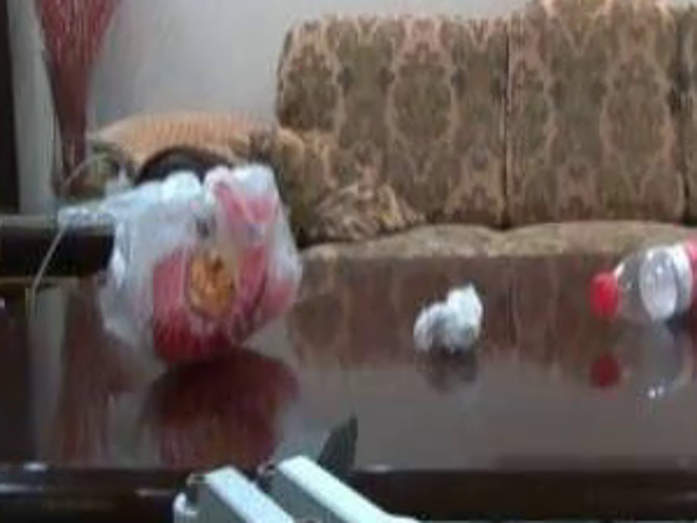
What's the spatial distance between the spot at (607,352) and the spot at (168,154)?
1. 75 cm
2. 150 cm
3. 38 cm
2.
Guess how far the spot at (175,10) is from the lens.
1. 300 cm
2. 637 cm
1.
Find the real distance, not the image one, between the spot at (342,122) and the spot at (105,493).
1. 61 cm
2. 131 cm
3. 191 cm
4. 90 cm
3.
